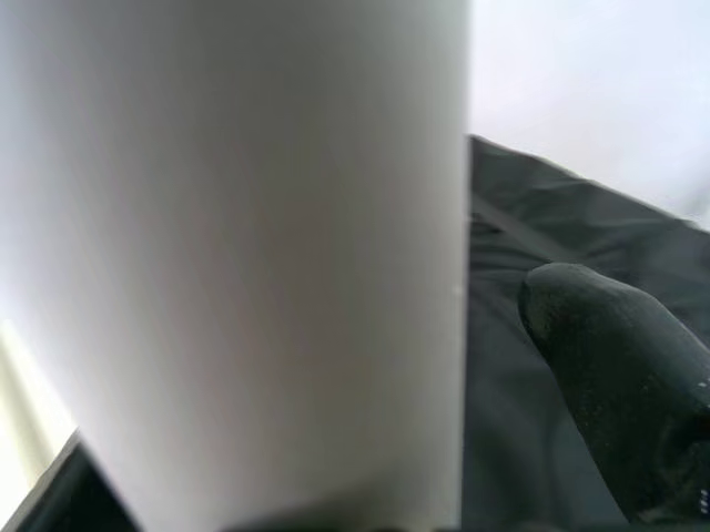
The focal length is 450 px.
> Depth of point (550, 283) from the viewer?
8.9 cm
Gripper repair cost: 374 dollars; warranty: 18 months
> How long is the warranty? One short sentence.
The warranty is 18 months.
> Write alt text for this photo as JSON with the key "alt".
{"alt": "A blurry, pale grey tapered object close to the camera, with a black gripper finger and wrinkled dark material beside it."}
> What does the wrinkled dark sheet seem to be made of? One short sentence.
It seems to be made of thin fabric or soft plastic.
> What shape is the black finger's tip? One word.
Rounded
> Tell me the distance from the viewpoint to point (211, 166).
4.3 cm
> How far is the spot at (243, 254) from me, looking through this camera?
4.6 cm
